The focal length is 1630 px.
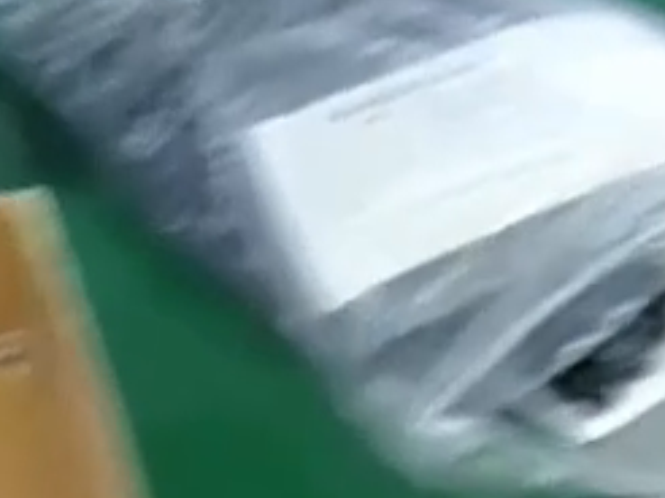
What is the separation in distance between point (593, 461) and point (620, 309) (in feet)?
0.180

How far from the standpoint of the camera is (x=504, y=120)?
1.526ft

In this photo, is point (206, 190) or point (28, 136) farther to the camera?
point (28, 136)

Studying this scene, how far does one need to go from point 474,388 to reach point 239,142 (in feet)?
0.411

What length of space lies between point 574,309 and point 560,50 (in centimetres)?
11.4

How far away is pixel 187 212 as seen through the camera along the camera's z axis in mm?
472

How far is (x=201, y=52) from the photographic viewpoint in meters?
0.483

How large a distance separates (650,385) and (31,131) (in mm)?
211

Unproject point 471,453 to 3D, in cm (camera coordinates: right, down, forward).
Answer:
(3.3, 4.8, 37.9)

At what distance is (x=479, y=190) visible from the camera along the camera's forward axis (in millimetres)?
454

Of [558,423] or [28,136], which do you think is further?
[28,136]

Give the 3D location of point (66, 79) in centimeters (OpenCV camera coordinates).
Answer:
(-8.2, -5.2, 50.2)

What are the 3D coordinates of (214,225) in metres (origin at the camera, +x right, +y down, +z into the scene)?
(-0.034, -0.007, 0.468)

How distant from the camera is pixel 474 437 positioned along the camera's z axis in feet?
1.244

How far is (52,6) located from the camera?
0.512m

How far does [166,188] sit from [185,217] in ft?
0.038

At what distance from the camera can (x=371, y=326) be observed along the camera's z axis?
0.431 m

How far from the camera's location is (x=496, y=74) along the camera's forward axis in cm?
47.3

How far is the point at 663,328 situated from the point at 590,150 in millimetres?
56

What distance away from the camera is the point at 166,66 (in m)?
0.485
